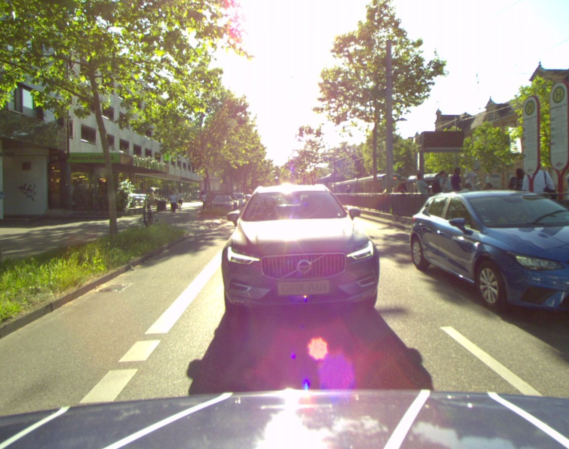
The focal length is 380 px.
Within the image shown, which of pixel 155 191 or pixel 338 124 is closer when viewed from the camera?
pixel 338 124

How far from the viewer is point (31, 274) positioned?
6.65 metres

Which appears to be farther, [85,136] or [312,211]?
[85,136]

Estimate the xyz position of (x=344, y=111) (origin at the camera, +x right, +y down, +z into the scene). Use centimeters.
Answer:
(415, -767, 2551)

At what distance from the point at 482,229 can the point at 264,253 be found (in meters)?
4.14

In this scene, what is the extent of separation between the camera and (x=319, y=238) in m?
5.00

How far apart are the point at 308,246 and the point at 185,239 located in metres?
10.0

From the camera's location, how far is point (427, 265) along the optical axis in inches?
254

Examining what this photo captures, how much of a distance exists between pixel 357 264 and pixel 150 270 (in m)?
5.79

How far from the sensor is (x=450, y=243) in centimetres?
560

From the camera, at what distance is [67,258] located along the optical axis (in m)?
8.99

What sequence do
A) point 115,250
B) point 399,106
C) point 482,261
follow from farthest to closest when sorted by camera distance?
1. point 399,106
2. point 115,250
3. point 482,261

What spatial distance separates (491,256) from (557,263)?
68 cm

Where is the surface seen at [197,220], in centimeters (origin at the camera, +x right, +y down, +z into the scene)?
(-517, -30, 2337)

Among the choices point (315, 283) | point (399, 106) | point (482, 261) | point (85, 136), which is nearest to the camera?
point (315, 283)

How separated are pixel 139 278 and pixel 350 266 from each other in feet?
17.6

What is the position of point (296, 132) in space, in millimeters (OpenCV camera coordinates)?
(1879, -14057, 57325)

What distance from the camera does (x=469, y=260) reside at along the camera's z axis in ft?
16.5

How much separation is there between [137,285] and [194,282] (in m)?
1.06

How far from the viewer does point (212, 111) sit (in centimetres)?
2781

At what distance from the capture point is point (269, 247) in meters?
4.53

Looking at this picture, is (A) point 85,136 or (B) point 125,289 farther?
(A) point 85,136

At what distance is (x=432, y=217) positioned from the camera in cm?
668
